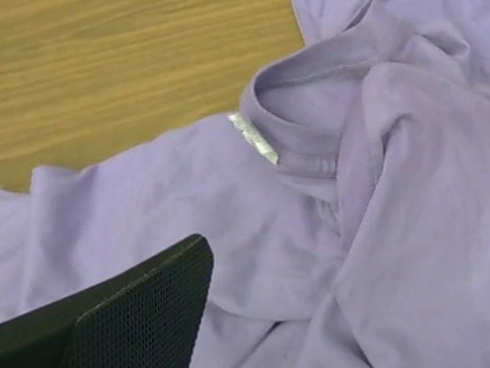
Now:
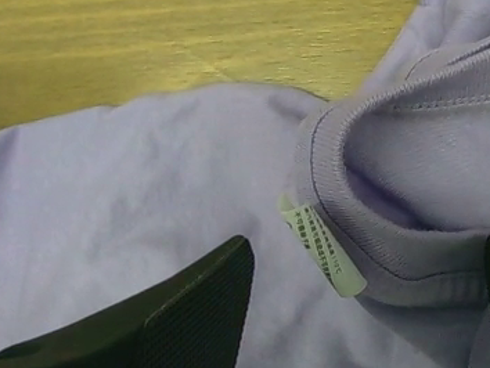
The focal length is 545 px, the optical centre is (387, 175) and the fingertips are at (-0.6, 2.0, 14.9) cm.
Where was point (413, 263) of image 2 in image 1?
[300, 143]
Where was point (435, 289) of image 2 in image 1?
[317, 164]
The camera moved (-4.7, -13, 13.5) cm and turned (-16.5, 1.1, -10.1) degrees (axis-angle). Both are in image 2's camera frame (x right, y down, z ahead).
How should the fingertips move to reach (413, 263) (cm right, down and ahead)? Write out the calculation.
In image 1: (300, 143)
Lens distortion: small
With the camera's turn undone = (300, 143) rotated by (16.5, -1.1, 10.1) degrees = (305, -39)
Parallax in y = -39 - 263 = -302 px
Pixels from centre = -39 - 175 = -214 px
Depth = (focal length * move down - pixels from centre * move ahead) / parallax = (545 * (-13) - (-214) * 13.5) / (-302) = (-7085 - (-2889)) / (-302) = -4196 / (-302) = 13.9 cm
Right of the camera = (x - centre x) * depth / focal length = (413 - 387) * 13.9 / 545 = 0.7 cm
Down from the camera = (y - centre y) * depth / focal length = (263 - 175) * 13.9 / 545 = 2.2 cm
Offset = (right, down, depth) - fingertips = (0.7, 2.2, 13.9) - (-0.6, 2.0, 14.9) = (1.3, 0.2, -1.0) cm
Would closing now pinch that exact spot? yes
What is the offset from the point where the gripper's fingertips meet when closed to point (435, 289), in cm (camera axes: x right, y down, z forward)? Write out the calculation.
In image 1: (317, 164)
Lens distortion: small
With the camera's turn undone = (317, 164) rotated by (16.5, -1.1, 10.1) degrees = (320, -12)
Parallax in y = -12 - 289 = -301 px
Pixels from centre = -12 - 175 = -187 px
Depth = (focal length * move down - pixels from centre * move ahead) / parallax = (545 * (-13) - (-187) * 13.5) / (-301) = (-7085 - (-2524.5)) / (-301) = -4560.5 / (-301) = 15.2 cm
Right of the camera = (x - centre x) * depth / focal length = (435 - 387) * 15.2 / 545 = 1.3 cm
Down from the camera = (y - centre y) * depth / focal length = (289 - 175) * 15.2 / 545 = 3.2 cm
Offset = (right, down, depth) - fingertips = (1.3, 3.2, 15.2) - (-0.6, 2.0, 14.9) = (1.9, 1.2, 0.3) cm
Would closing now pinch that exact spot? yes
